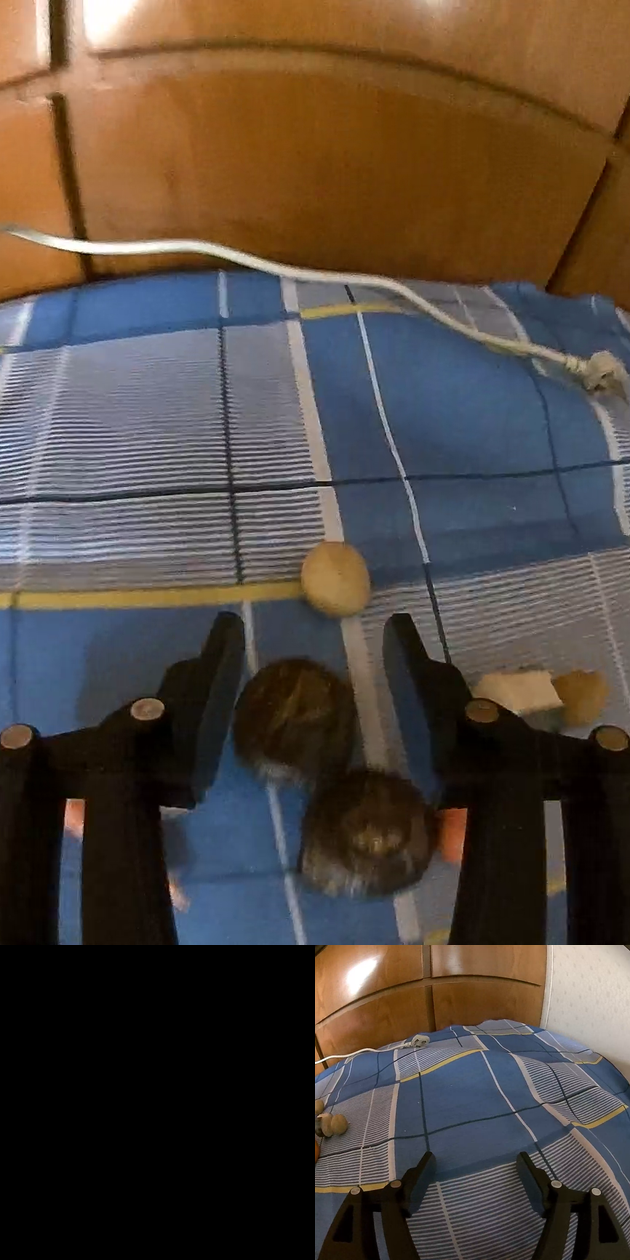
Of the spot at <424, 1114> and the plug at <419, 1041>, the one nearer the lens is the spot at <424, 1114>.
Of the spot at <488, 987> and the spot at <601, 1096>, the one nearer the lens is the spot at <601, 1096>.
The spot at <477, 1030> has a depth from the camera of 37.1cm.
The distance between the lens and the spot at <502, 1024> is 39.6cm.
Depth comparison of the spot at <585, 1119> and the spot at <529, 998>: the farther is the spot at <529, 998>.
